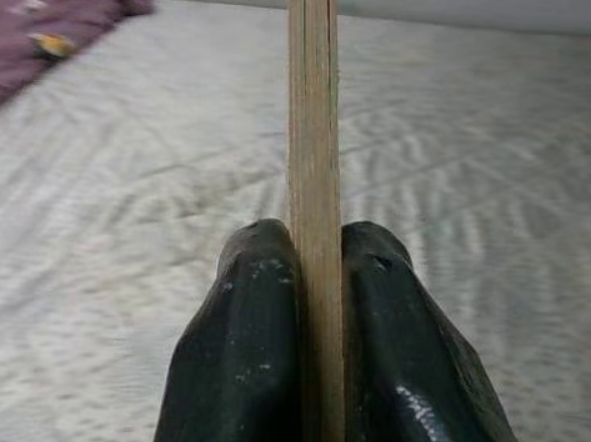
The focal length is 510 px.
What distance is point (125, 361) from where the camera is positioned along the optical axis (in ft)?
1.562

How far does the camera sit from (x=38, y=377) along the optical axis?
45.7cm

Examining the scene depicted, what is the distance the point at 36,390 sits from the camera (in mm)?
447

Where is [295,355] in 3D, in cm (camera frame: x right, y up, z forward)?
(0.0, -1.6, 6.2)

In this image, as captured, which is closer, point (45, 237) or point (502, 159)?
point (45, 237)

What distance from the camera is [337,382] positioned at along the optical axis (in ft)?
0.237

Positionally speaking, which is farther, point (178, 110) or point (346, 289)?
point (178, 110)

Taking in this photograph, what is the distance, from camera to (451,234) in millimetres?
647

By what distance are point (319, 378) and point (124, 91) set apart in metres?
0.927

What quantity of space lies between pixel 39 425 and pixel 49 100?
628 millimetres

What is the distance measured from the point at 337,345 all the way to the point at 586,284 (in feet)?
2.026

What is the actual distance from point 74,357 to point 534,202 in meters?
0.607

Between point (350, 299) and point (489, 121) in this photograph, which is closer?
point (350, 299)

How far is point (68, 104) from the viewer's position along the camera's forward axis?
866 millimetres

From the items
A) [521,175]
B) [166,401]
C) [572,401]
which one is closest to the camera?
[166,401]

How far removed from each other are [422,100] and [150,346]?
0.675m

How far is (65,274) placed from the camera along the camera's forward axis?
557mm

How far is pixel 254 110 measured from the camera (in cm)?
87.2

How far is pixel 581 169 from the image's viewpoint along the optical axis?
31.07 inches

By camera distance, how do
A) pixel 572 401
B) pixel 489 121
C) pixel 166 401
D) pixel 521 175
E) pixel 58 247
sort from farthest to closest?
pixel 489 121 > pixel 521 175 > pixel 58 247 > pixel 572 401 > pixel 166 401

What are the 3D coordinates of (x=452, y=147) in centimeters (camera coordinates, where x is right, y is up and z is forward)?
(24.8, 11.6, 81.2)

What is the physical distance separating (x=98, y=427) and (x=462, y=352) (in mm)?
434

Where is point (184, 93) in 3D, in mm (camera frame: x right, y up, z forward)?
(-202, 232, 911)
